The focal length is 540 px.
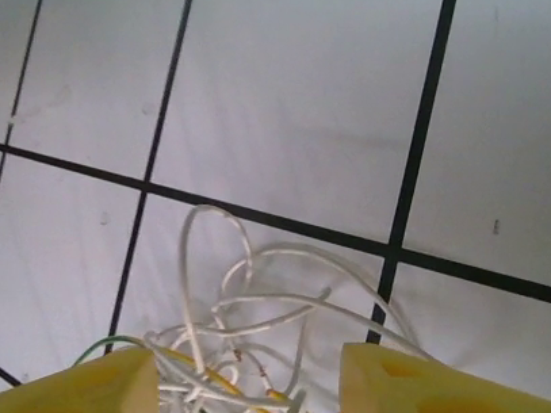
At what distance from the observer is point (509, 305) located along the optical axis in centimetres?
14.0

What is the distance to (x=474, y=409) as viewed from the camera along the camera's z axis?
0.074 metres

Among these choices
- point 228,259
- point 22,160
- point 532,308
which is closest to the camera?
point 532,308

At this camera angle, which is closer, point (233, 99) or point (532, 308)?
point (532, 308)

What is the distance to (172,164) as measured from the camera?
0.655 ft

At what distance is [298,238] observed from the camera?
0.561ft

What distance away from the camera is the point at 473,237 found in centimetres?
14.6

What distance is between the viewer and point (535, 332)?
0.137 metres

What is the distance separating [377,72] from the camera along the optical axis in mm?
163

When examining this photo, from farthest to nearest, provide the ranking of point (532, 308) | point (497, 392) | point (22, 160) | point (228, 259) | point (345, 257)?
point (22, 160) > point (228, 259) > point (345, 257) > point (532, 308) > point (497, 392)

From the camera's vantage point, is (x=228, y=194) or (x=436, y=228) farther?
(x=228, y=194)

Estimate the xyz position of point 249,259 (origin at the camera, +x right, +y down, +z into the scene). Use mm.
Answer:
(-9, 17, 179)

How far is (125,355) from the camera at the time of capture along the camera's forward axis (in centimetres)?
8.6

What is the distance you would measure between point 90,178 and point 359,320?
0.424 ft

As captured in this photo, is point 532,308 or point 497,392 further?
point 532,308

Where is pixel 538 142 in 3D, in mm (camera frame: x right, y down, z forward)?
(67, -16, 140)

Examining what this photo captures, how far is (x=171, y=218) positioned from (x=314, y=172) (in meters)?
0.060

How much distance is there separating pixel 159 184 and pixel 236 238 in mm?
42

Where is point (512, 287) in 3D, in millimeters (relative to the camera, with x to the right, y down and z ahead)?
(59, 20, 140)

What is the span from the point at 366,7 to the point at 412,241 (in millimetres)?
74

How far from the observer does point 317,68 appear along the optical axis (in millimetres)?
173

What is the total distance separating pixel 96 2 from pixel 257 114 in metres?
0.107
